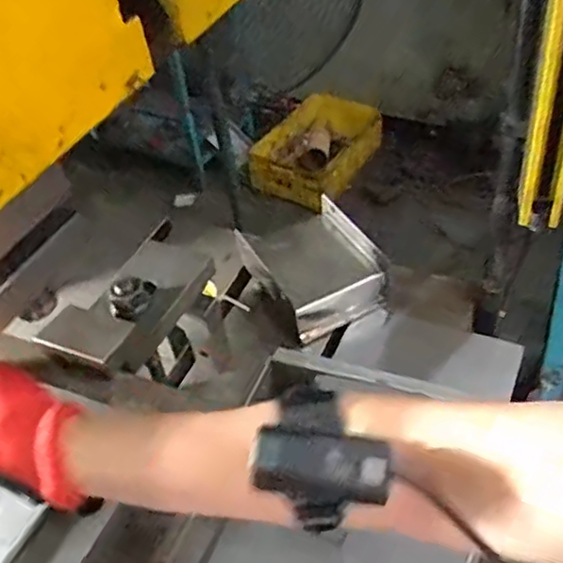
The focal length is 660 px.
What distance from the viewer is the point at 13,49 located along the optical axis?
0.183 meters

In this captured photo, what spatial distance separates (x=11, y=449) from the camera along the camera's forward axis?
383mm

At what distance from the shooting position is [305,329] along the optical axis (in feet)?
2.688

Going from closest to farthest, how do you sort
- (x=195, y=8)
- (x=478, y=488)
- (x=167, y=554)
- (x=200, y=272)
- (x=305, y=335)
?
(x=195, y=8) → (x=478, y=488) → (x=167, y=554) → (x=200, y=272) → (x=305, y=335)

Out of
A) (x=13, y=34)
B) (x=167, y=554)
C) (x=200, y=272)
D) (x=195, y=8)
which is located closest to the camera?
(x=13, y=34)

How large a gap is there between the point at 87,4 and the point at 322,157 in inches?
104.49

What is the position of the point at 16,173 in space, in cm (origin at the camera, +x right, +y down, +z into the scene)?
(-7.6, -3.1, 19.3)

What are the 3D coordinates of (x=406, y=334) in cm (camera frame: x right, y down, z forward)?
(15.3, 6.4, 80.0)

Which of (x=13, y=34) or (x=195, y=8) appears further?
(x=195, y=8)

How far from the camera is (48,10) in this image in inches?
7.54

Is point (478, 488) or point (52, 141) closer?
point (52, 141)

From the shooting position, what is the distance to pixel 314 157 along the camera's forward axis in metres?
2.857

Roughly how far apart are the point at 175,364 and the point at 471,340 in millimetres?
359

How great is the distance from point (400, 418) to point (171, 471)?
13.3 cm

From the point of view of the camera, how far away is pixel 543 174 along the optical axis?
766 mm

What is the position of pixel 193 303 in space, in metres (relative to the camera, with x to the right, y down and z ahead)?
(-0.096, 0.024, 0.734)

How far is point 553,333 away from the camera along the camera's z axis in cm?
141.6

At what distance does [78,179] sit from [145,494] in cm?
71.9

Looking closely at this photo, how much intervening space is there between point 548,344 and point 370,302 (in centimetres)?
73.4

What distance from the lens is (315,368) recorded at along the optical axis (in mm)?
697

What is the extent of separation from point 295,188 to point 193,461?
2.309 metres

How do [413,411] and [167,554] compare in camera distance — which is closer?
[413,411]

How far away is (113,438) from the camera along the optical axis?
15.35 inches
